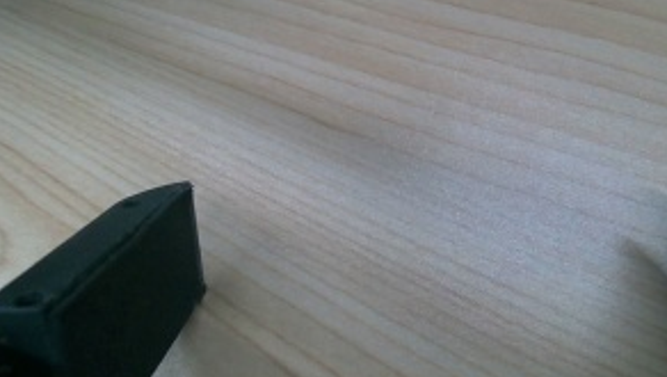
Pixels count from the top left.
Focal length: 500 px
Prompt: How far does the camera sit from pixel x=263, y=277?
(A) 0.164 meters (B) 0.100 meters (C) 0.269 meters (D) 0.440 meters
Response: (B)

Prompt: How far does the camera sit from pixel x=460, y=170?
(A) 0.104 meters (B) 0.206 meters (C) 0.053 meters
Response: (A)

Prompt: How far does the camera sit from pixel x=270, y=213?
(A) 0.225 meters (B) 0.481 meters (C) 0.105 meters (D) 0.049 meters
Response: (C)

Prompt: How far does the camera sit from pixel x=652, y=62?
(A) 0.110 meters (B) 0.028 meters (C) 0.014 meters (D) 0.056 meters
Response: (A)

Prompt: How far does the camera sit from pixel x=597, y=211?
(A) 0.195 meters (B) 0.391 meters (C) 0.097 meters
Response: (C)

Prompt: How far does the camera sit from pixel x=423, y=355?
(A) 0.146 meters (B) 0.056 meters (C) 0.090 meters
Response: (C)

